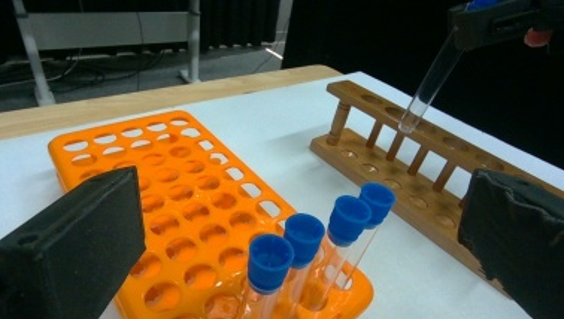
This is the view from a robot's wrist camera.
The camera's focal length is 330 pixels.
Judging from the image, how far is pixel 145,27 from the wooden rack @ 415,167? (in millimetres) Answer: Going straight from pixel 145,27 to the wooden rack @ 415,167 covers 1642 mm.
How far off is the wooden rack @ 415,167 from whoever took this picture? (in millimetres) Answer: The wooden rack @ 415,167 has a depth from the camera of 354 mm.
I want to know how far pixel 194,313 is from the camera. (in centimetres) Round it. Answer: The camera sees pixel 194,313 at a depth of 16 cm.
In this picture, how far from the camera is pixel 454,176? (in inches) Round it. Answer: The range from the camera to pixel 454,176 is 16 in.
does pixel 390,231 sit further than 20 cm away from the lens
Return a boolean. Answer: true
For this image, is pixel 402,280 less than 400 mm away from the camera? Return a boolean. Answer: true
